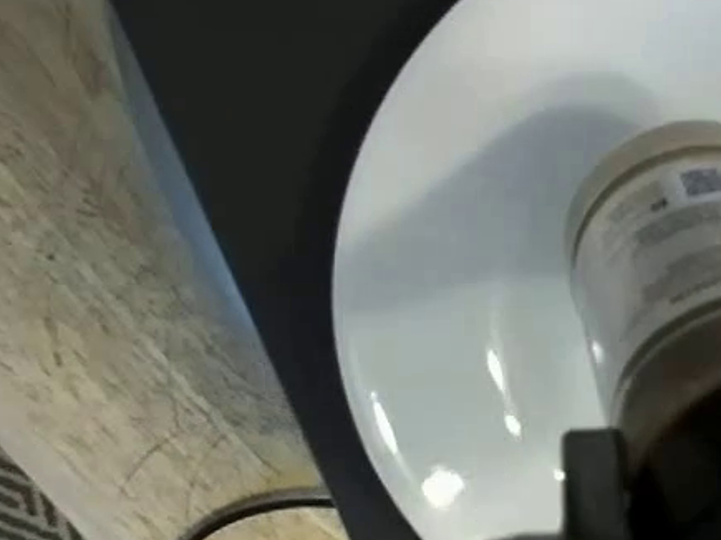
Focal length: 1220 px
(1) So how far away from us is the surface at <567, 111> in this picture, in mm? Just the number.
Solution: 241
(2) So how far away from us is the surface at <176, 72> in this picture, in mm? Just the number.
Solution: 273
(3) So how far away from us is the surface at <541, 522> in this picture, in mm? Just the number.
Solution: 270
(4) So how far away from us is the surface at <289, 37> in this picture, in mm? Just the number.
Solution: 266
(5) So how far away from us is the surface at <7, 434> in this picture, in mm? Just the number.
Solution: 531
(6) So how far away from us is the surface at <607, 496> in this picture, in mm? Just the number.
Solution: 140
